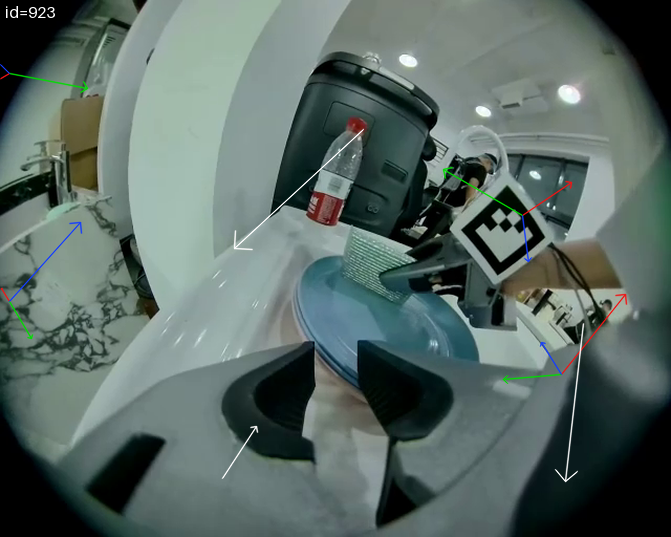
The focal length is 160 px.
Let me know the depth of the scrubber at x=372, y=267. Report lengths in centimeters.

21.2 cm

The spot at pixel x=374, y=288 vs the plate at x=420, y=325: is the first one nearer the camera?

no

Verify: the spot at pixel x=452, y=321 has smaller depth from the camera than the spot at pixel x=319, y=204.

yes

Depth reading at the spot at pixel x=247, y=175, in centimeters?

21.9 cm

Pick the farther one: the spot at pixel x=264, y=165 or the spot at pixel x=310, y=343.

the spot at pixel x=264, y=165

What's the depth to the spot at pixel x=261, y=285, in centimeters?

15.6 cm

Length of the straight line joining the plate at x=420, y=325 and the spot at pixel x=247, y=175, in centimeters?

33.8 cm

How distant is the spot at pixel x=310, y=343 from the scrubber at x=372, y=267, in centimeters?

14.3 cm

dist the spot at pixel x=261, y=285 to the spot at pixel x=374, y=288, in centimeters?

14.6 cm

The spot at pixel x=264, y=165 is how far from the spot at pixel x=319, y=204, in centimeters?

14.3 cm

